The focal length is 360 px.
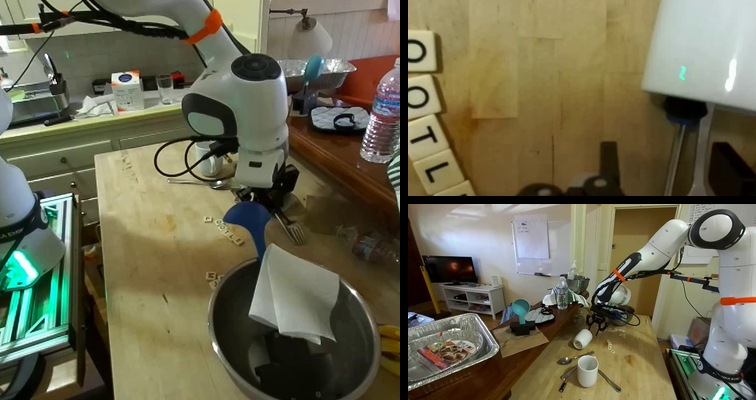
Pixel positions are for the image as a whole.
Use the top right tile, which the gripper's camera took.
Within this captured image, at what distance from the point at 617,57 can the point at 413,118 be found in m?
0.108

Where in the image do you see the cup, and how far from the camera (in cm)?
(749, 31), 14.3 cm

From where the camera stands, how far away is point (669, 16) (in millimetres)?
167

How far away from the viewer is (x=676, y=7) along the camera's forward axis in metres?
0.163

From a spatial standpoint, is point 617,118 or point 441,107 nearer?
point 441,107

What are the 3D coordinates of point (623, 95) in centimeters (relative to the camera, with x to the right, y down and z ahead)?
(2.3, -0.1, 20.4)

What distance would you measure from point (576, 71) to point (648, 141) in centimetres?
5.9

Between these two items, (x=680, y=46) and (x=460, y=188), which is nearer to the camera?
(x=680, y=46)

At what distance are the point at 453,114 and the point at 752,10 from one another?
5.63 inches

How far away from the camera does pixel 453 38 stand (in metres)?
0.181

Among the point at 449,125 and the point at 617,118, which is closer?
the point at 449,125

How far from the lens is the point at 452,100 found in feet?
0.601

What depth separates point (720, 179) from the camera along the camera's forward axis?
152 mm

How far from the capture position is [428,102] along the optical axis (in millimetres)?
176

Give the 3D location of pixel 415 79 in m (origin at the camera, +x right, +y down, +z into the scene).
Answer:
(-0.077, -0.008, 0.174)

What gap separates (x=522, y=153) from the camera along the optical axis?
0.636 feet

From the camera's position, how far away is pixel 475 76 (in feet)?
0.606
